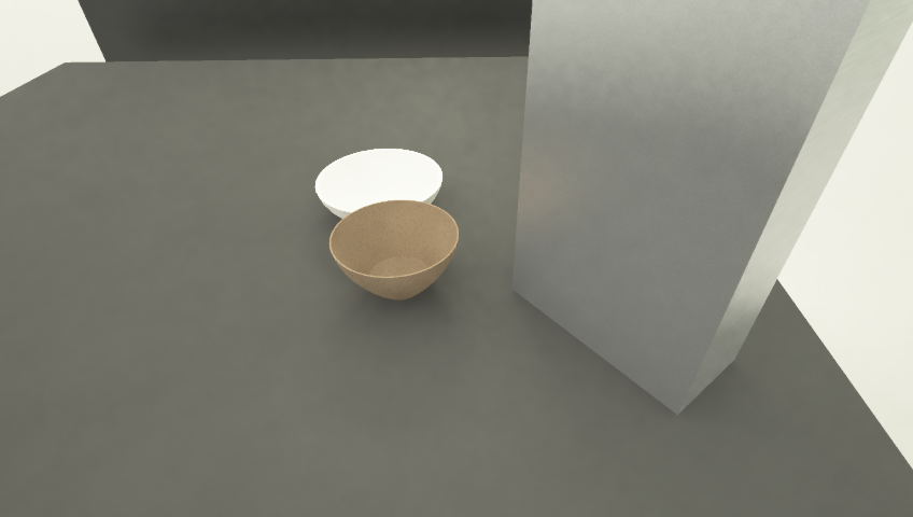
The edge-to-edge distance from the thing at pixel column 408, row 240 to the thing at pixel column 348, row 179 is 0.9 cm.
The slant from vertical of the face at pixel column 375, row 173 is 46 deg.
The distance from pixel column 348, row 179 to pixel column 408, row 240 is 11.5 cm.
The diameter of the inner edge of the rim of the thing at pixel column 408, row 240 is 8.4 cm.
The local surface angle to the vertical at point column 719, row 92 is 0 deg.
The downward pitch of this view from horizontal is 40 deg.
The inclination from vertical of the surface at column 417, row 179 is 46 deg.
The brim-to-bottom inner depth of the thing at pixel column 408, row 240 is 3.7 cm.
